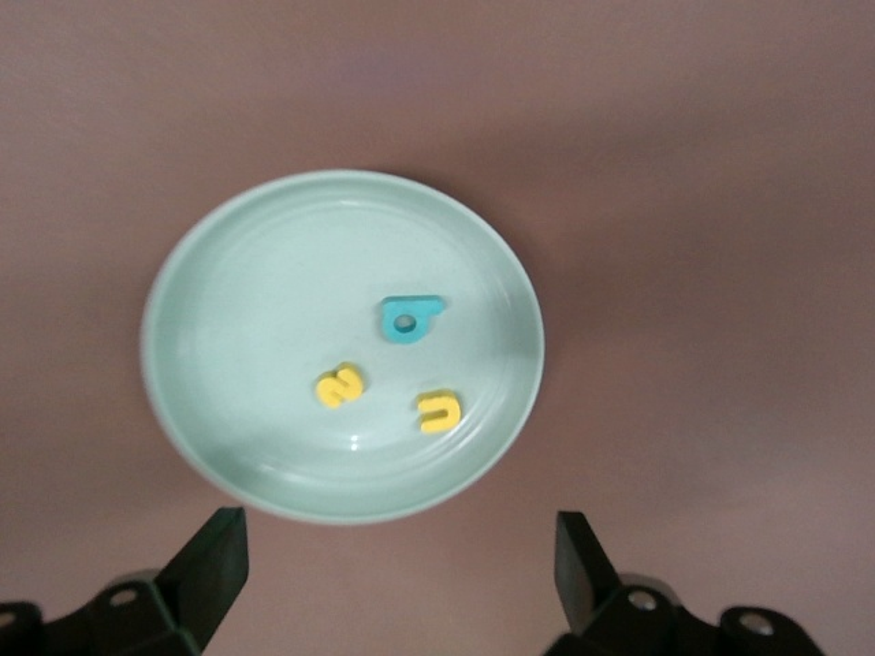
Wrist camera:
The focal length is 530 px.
Could you tell me the width of the green plate @ <205, 287>? Answer in mm.

197 millimetres

What distance is the green plate @ <205, 287> from the camera at? Answer in mm.

259 millimetres

